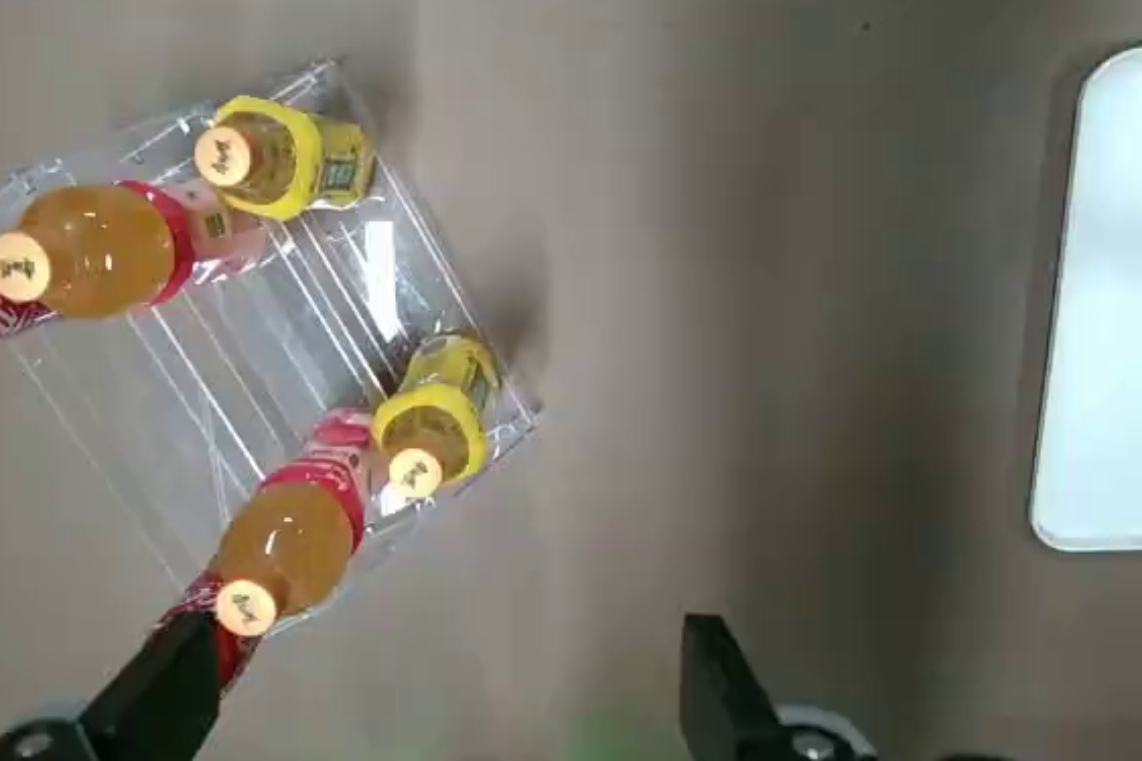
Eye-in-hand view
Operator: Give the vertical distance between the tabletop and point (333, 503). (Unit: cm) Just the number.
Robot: 21.8
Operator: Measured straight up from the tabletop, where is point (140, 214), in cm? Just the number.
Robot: 22.9
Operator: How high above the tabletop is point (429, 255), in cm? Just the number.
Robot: 0.0
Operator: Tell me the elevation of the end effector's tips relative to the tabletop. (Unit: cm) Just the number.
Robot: 46.6
